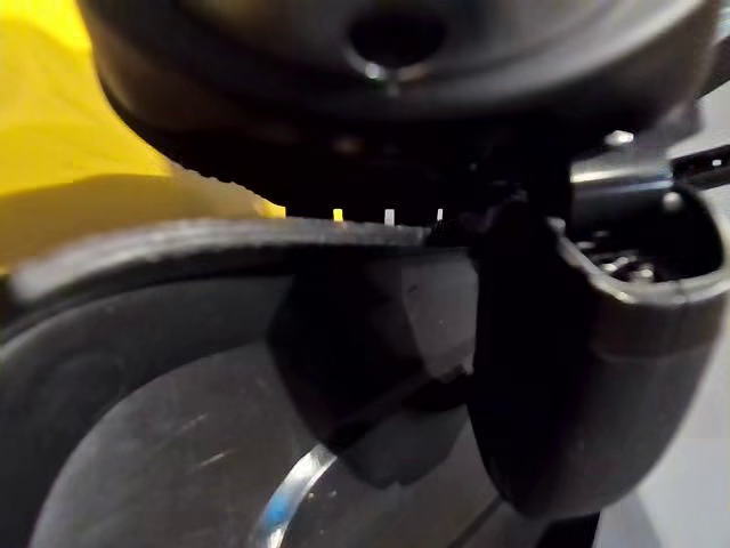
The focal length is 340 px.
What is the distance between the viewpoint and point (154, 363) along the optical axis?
0.061 meters

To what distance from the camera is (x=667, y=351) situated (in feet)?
0.151

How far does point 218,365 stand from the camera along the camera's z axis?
0.224ft

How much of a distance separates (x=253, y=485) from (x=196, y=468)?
13 mm

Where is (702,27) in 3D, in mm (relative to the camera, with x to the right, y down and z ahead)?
(39, -32, 39)

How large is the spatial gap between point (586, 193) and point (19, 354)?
0.271 ft

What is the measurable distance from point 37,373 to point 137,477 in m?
0.024

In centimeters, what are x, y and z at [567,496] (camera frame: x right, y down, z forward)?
(3.4, 3.7, 6.3)

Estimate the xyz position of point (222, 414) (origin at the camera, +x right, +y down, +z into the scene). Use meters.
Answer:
(-0.031, 0.024, 0.068)

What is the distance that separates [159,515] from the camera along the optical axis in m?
0.061

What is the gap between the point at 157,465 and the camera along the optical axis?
0.200 feet

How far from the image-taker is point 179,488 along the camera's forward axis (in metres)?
0.063

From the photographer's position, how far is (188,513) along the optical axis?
0.209 ft

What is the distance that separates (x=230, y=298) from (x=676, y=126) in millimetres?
78

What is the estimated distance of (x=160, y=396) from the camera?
0.063 meters

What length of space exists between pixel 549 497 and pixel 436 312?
0.165 feet

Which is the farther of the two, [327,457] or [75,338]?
[327,457]

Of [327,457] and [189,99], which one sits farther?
[327,457]

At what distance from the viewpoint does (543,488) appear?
64mm

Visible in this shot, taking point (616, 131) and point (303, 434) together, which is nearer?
point (616, 131)

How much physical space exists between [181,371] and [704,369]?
88 mm
